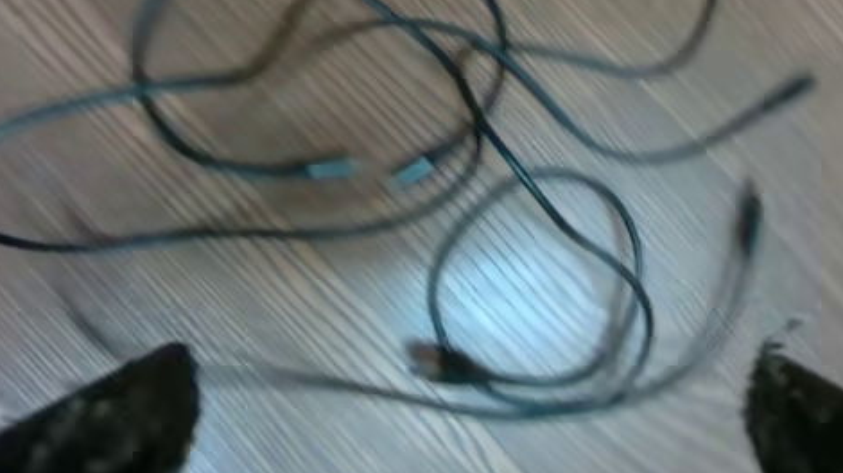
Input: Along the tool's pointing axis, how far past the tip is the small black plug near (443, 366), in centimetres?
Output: 17.7 cm.
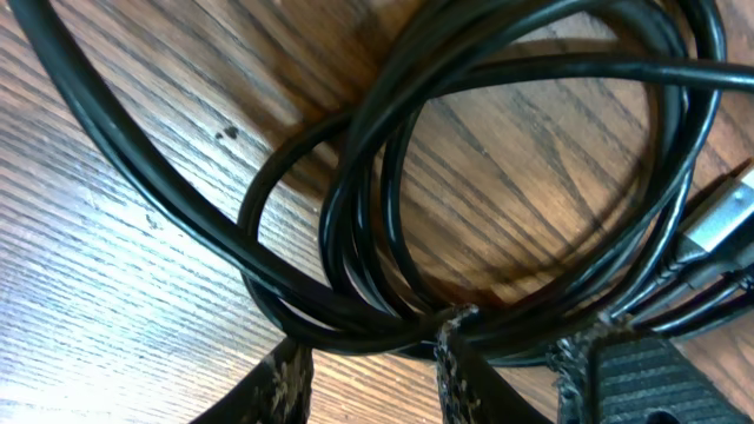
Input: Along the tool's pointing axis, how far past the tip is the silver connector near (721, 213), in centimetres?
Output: 2.8 cm.
